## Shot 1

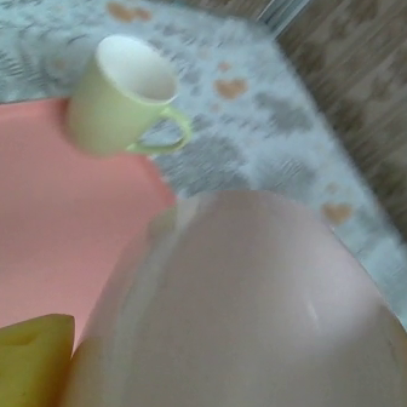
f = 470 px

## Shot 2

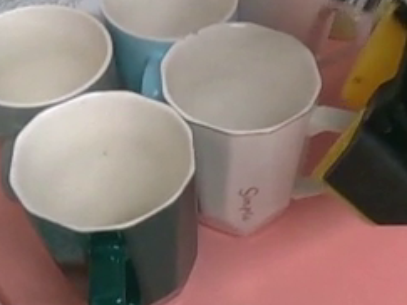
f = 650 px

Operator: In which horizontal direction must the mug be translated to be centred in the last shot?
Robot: Right
